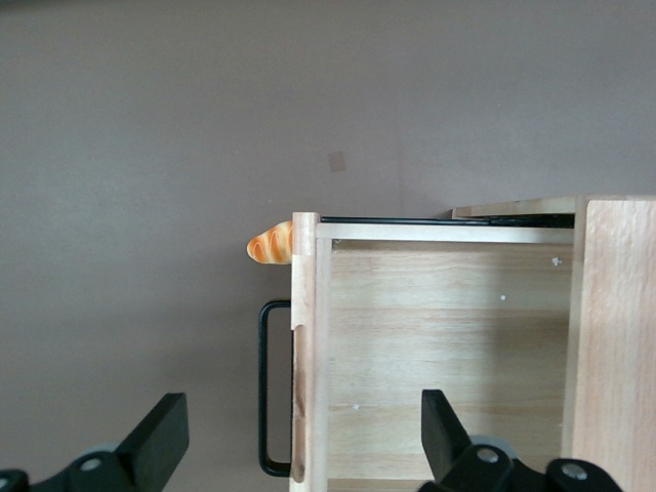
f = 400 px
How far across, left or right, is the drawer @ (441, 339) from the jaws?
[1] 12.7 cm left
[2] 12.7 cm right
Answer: [2]
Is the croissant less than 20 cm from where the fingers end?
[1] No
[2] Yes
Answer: [1]
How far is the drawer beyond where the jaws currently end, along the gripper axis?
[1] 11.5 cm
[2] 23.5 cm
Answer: [2]
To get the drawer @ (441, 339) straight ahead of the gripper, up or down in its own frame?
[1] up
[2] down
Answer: [2]
